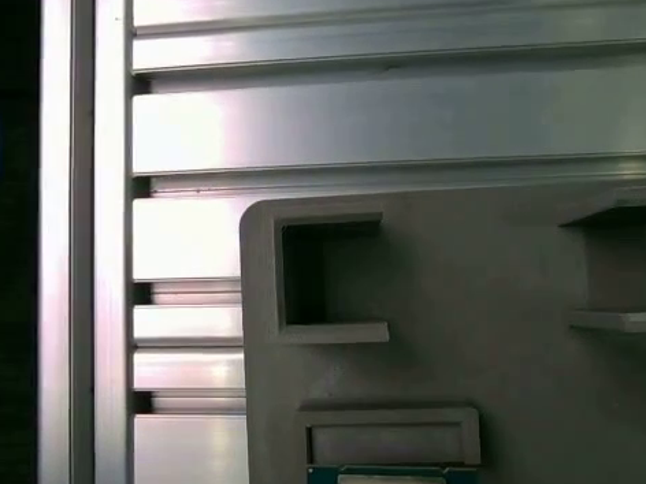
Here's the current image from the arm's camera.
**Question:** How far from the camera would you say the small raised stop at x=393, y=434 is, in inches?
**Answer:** Approx. 7.3in

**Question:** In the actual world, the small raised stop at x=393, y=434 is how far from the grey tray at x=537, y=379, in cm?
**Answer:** Approx. 5.4cm

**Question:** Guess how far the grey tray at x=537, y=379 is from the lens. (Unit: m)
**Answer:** Approx. 0.192m

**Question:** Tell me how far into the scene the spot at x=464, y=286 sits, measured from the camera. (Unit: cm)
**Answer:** Approx. 19.1cm

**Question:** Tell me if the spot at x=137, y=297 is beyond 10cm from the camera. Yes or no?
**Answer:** Yes

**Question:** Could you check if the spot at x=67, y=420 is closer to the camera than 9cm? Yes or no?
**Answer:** No

